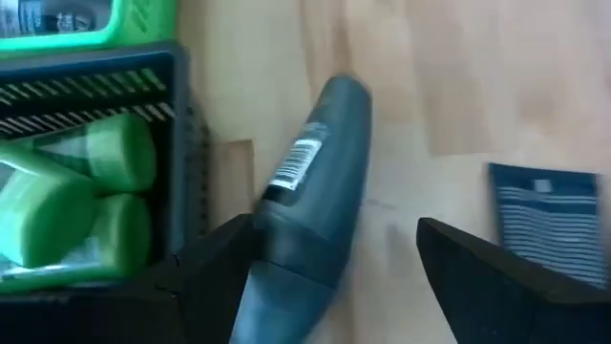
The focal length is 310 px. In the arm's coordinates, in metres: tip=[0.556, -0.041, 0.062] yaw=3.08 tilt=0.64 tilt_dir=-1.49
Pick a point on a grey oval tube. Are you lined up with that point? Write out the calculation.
Grey oval tube: pixel (315, 192)
Going straight down, the gripper lands at: (336, 229)
Error right in the image ≈ -0.007 m
Error up in the image ≈ 0.013 m
Image right, in the arm's axes = (cos(yaw), sin(yaw)) = (cos(3.08), sin(3.08)) = (-0.998, 0.062)
Image up, in the arm's axes = (-sin(yaw), cos(yaw)) = (-0.062, -0.998)
Move = error right × image right + error up × image up = -0.007 × (-0.998, 0.062) + 0.013 × (-0.062, -0.998) = (0.006, -0.013) m
New position = tip + move = (0.556, -0.041) + (0.006, -0.013) = (0.562, -0.054) m
Distance to move = √(0.006² + (-0.013)²) = 0.014 m
Lined up (within 0.02 m)? 0.014 < 0.02, so yes
